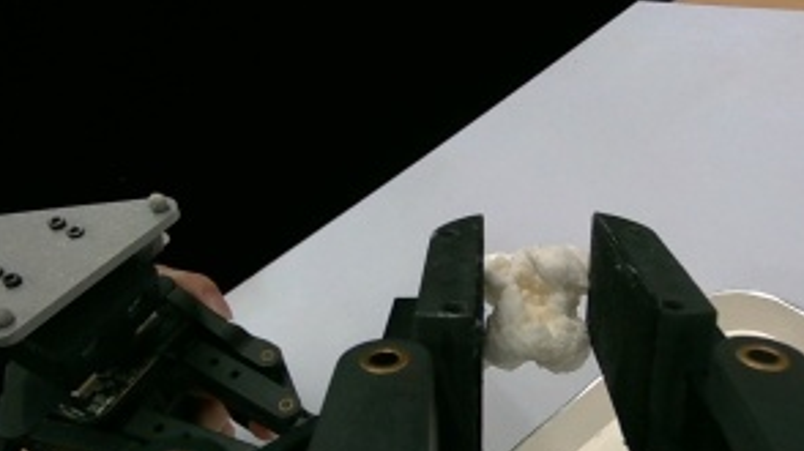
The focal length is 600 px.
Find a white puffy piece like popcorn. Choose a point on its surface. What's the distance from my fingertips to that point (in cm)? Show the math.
Where the fingertips would meet: at (535, 260), depth ≈ 11.2 cm
White puffy piece like popcorn: at (534, 277), depth ≈ 8.9 cm
Ahead = object depth - fingertip depth = 8.9 - 11.2 = -2.3 cm
Right of the fingertips ≈ -0.2 cm
Down from the fingertips ≈ 0.1 cm
Straight-line distance = √(ahead² + right² + down²) = √((-2.3)² + (-0.2)² + 0.1²) = 2.3 cm
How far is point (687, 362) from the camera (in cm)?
7.2
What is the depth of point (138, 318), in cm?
19.2
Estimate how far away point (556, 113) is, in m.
0.489
